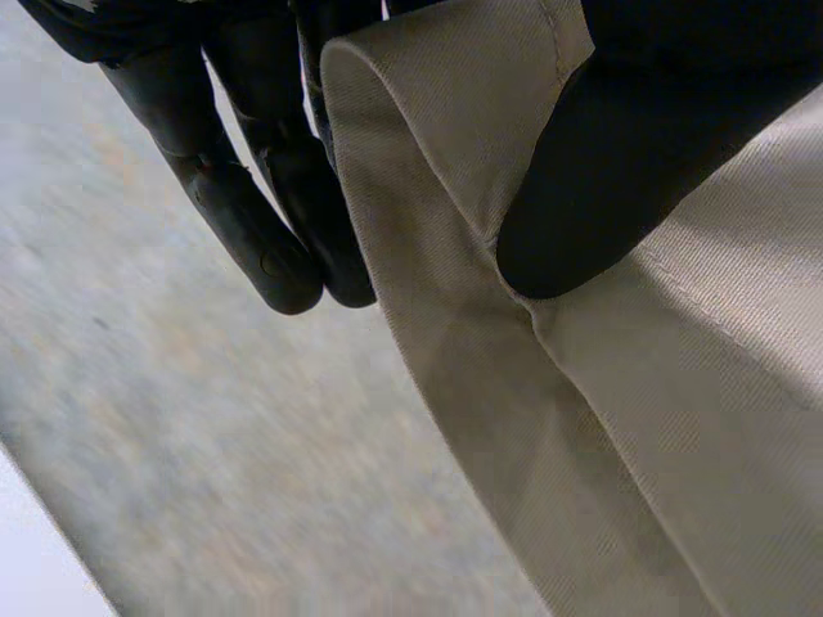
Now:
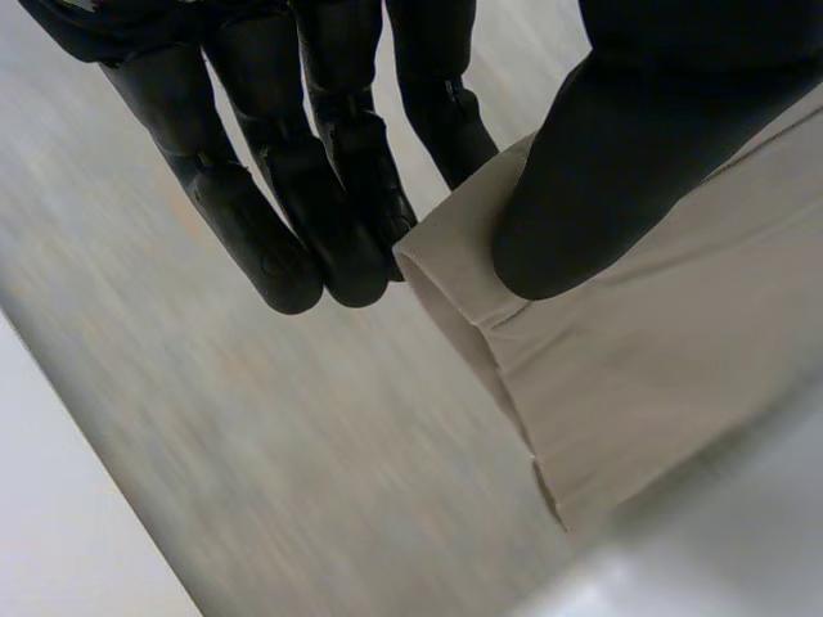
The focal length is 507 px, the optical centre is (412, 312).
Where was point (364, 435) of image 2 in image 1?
[336, 416]
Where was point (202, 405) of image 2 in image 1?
[140, 385]
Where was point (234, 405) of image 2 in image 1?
[179, 384]
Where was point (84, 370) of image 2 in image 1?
out of view
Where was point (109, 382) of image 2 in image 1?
[26, 361]
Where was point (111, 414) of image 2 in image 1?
[28, 399]
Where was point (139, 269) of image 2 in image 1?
[61, 224]
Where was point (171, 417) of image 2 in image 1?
[102, 400]
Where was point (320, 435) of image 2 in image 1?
[283, 417]
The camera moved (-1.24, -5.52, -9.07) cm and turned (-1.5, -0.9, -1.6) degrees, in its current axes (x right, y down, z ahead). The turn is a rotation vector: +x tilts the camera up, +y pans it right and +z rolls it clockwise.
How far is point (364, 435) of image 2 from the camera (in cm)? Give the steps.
Same point in image 1: (336, 416)
Lens distortion: small
With the camera's turn undone = (336, 416) rotated by (1.5, 0.9, 1.6) degrees = (342, 400)
Parallax in y = 400 − 435 = -35 px
Pixels from centre = 400 − 312 = 88 px
Depth = (focal length × move down − pixels from centre × move ahead) / parallax = (507 × (-5.52) − 88 × (-9.07)) / (-35) = (-2798.64 − (-798.16)) / (-35) = -2000.48 / (-35) = 57.2 cm
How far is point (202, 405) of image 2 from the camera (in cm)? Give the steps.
Same point in image 1: (140, 385)
Lens distortion: small
With the camera's turn undone = (140, 385) rotated by (1.5, 0.9, 1.6) degrees = (149, 364)
Parallax in x = 149 − 202 = -53 px
Pixels from centre = 149 − 412 = -263 px
Depth = (focal length × move right − pixels from centre × move ahead) / parallax = (507 × (-1.24) − (-263) × (-9.07)) / (-53) = (-628.68 − 2385.41) / (-53) = -3014.09 / (-53) = 56.9 cm
